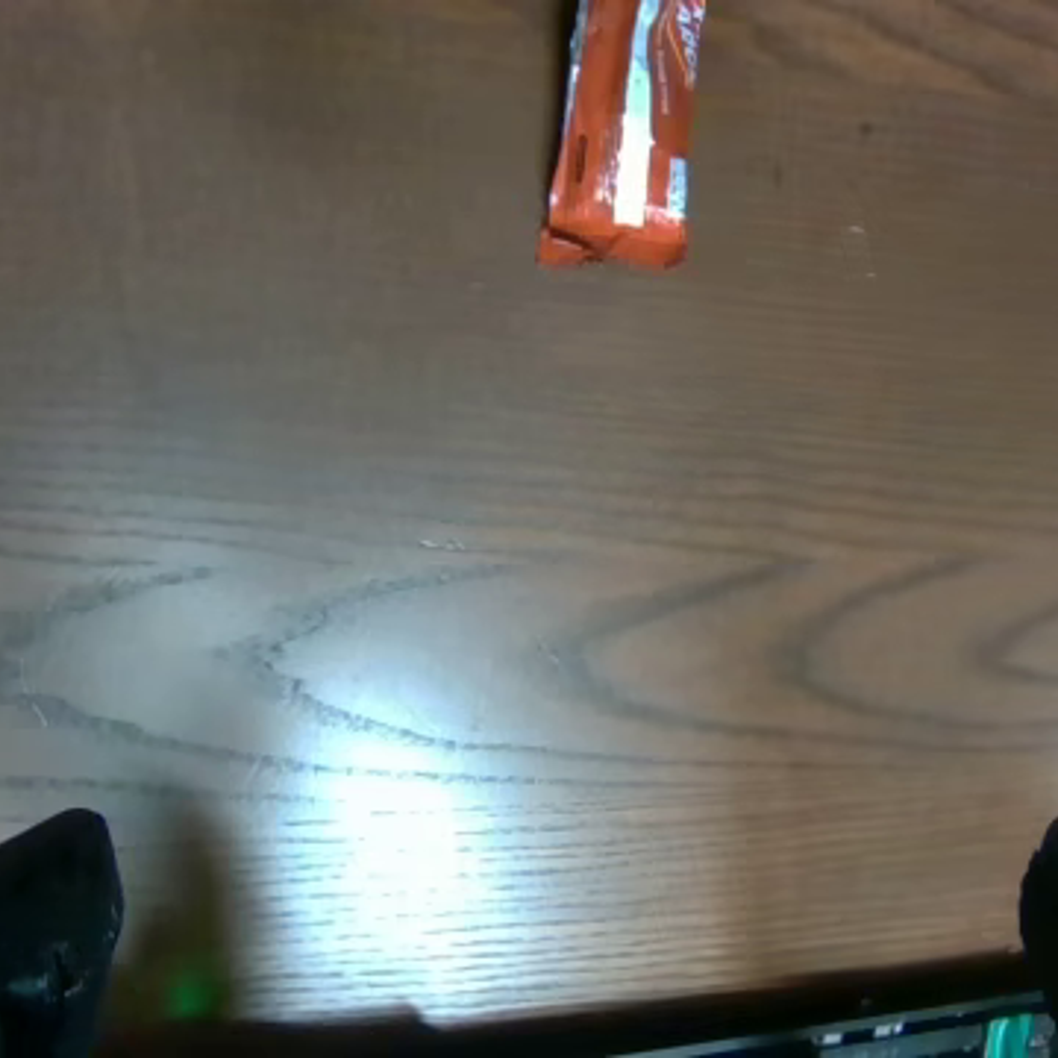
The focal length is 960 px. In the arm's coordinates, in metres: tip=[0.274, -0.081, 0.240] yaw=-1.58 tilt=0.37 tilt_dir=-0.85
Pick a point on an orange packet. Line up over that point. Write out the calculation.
Orange packet: pixel (621, 177)
Where the gripper would land: (361, 478)
Gap right in the image ≈ 0.083 m
Gap up in the image ≈ 0.101 m
Image right, in the arm's axes = (cos(yaw), sin(yaw)) = (cos(-1.58), sin(-1.58)) = (-0.009, -1.000)
Image up, in the arm's axes = (-sin(yaw), cos(yaw)) = (1.000, -0.009)
Move = gap right * image right + gap up * image up = 0.083 * (-0.009, -1.000) + 0.101 * (1.000, -0.009) = (0.100, -0.084) m
Goal = tip + move = (0.274, -0.081) + (0.100, -0.084) = (0.374, -0.165) m
Length of the move = sqrt(0.100^2 + (-0.084)^2) = 0.131 m
Already lined up (within 0.02 m)? 0.131 >= 0.02, so no
